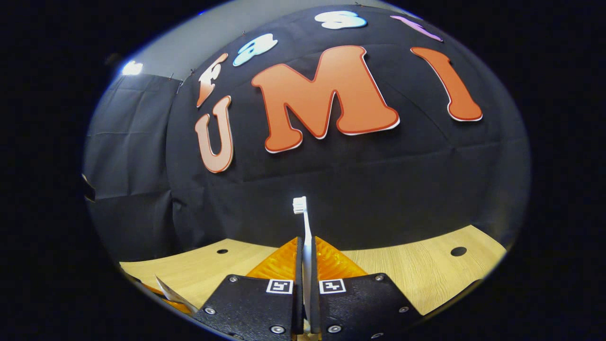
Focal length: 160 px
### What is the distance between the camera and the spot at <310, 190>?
40.4 centimeters

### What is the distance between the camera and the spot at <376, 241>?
36.3 centimeters

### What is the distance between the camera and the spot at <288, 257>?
10.2 centimeters

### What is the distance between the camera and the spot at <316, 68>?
31.2 centimeters

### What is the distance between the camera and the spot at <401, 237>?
33.1 centimeters

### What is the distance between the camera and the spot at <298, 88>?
34.4 centimeters

